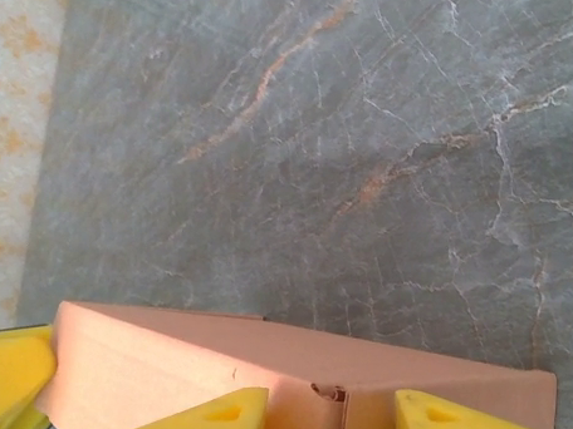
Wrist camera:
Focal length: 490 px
<question>What distance is the spot at 507,413 from the camera at? (in meters)</question>
<answer>0.122 m</answer>
<question>Checking: how far is the spot at 127,241 from my camera right now? (in meters)</question>
<answer>0.408 m</answer>
<question>Camera distance of the spot at 148,197? (in meters)</question>
<answer>0.390 m</answer>
